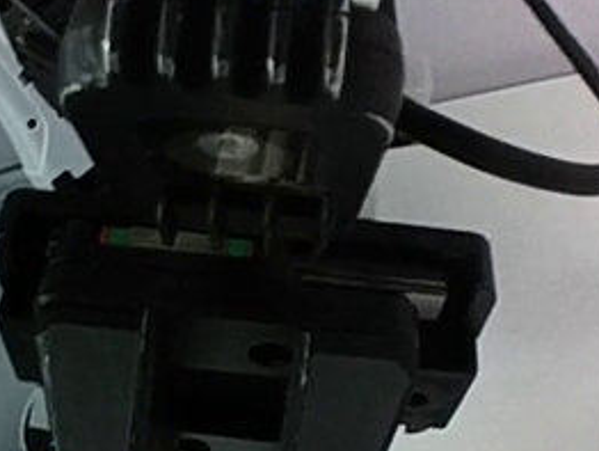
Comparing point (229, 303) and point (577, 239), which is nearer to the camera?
point (229, 303)

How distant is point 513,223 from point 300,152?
1.632ft

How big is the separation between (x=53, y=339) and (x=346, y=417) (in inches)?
2.08

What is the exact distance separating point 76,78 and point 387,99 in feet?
0.103

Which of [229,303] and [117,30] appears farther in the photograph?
[229,303]

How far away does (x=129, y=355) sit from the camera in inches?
5.19

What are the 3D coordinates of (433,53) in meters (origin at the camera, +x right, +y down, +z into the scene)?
(0.115, -0.144, 0.653)

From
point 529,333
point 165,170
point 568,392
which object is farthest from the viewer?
point 529,333

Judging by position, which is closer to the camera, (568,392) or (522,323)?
(568,392)

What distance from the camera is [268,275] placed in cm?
14.4

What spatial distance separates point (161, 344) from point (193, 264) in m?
0.016

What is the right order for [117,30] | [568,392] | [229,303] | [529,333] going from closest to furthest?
[117,30] < [229,303] < [568,392] < [529,333]

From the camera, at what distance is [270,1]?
0.075 meters

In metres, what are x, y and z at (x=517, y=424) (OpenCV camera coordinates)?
(0.135, 0.117, 0.458)

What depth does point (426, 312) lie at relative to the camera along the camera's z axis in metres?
0.155

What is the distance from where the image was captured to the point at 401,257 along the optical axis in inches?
6.05

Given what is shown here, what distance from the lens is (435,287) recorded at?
0.501ft

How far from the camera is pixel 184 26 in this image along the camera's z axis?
0.074 metres

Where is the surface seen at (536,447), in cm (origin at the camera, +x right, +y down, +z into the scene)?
(14.4, 12.8, 44.5)

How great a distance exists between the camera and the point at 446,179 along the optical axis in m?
0.604

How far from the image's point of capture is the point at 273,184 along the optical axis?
10.3cm

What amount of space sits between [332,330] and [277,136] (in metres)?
0.060

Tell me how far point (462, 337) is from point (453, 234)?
21 mm
